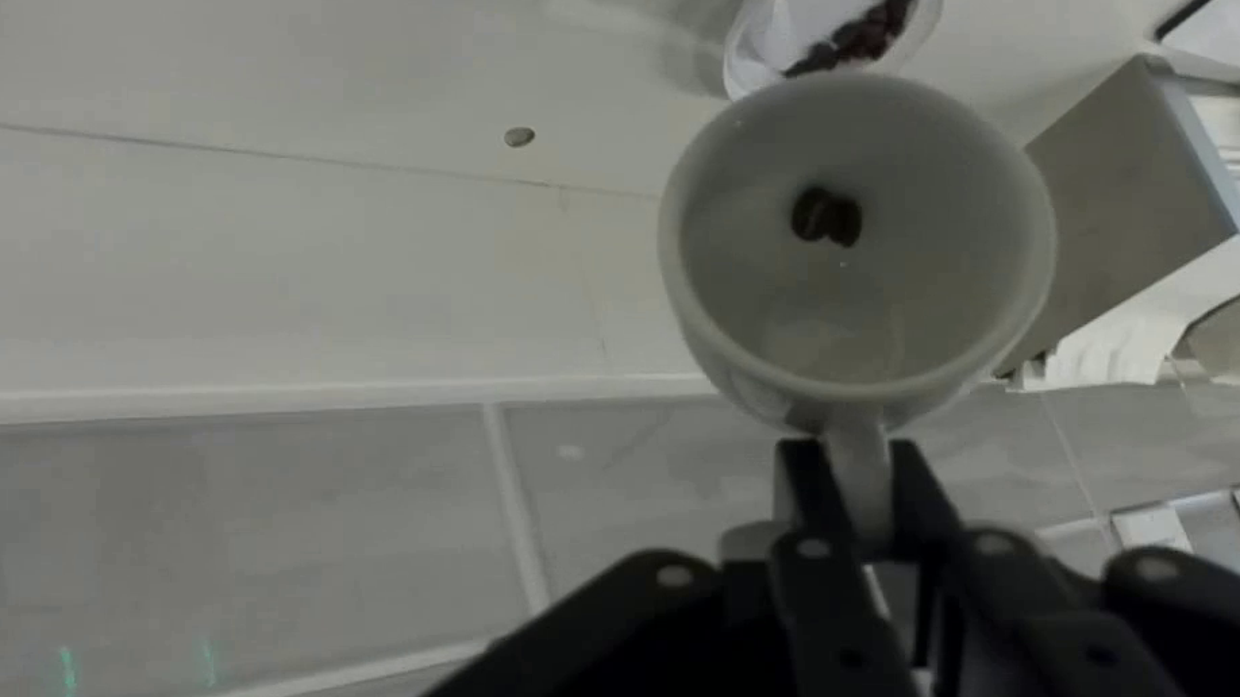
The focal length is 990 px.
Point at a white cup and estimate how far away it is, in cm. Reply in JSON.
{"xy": [844, 334], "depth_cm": 20.2}
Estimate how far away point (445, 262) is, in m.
0.438
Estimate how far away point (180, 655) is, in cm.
34.2
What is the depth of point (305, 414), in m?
0.394
